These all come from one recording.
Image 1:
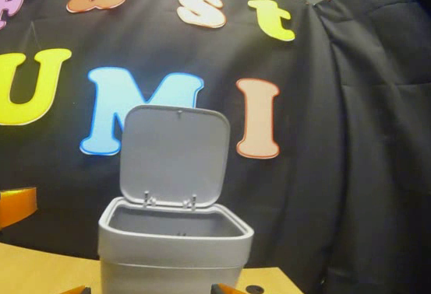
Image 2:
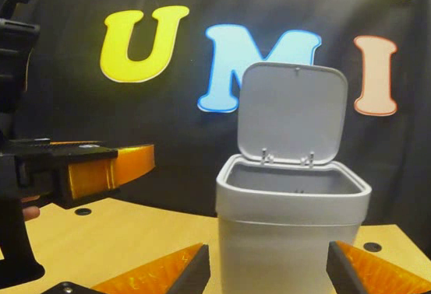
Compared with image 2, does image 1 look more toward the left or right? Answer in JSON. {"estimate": "right"}
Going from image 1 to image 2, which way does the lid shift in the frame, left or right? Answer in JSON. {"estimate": "right"}
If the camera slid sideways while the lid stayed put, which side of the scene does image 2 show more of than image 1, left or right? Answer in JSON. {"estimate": "left"}
